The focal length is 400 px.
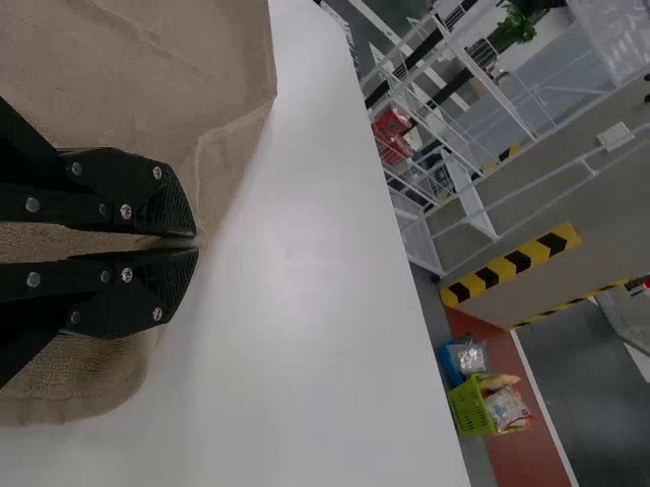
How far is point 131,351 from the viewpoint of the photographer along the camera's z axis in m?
0.246

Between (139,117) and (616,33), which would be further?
(616,33)

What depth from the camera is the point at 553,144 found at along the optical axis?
2172mm

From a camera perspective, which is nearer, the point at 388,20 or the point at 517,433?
the point at 517,433

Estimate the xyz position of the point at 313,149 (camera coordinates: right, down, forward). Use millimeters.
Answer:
(-23, -128, 559)

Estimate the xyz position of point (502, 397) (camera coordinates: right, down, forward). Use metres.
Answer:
(0.761, 0.691, 1.752)

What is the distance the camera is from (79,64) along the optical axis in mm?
336

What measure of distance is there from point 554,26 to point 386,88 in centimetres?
658.6

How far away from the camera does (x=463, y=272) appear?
2334mm

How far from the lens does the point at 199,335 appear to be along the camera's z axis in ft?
0.951

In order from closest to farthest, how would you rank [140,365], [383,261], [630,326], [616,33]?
[140,365]
[383,261]
[616,33]
[630,326]

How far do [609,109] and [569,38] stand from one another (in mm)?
665

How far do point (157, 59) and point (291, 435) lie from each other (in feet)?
1.253

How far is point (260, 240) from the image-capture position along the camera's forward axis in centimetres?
38.7

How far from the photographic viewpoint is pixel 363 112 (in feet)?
2.520

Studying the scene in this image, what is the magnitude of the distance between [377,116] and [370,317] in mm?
1417

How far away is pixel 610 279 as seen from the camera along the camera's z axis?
234.7cm

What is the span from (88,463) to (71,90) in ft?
0.892

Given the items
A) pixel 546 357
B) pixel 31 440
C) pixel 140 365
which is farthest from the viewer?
pixel 546 357

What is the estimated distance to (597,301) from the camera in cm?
559.6

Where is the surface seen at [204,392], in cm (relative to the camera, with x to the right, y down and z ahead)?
(-8.4, 10.2, 26.9)

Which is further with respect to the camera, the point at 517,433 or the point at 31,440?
the point at 517,433

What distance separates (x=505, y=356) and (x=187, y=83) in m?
2.695
